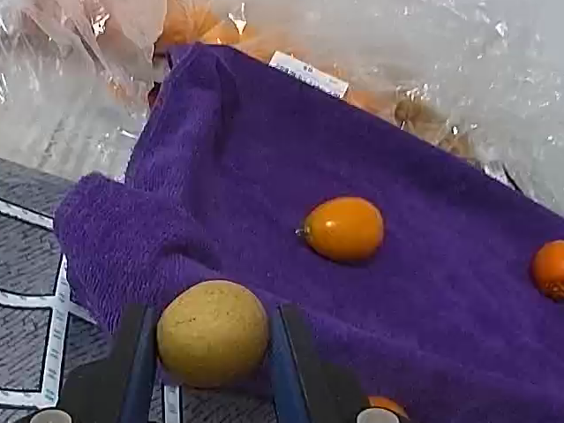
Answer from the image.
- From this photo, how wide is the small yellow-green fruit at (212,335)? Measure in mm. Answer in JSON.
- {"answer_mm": 23}
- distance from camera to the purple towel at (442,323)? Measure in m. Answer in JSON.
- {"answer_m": 0.254}
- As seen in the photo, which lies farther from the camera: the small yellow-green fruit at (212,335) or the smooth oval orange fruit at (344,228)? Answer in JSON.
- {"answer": "smooth oval orange fruit"}
